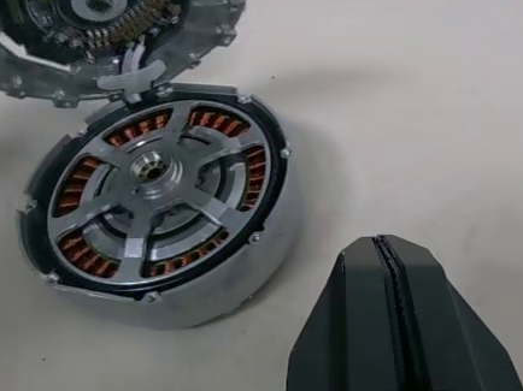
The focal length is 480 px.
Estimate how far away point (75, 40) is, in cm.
15.6
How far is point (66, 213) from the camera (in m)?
0.163
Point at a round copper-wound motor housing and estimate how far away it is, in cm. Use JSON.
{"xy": [159, 218], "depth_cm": 15.9}
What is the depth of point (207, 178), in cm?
16.6
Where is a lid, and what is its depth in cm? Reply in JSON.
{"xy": [63, 1], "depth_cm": 14.4}
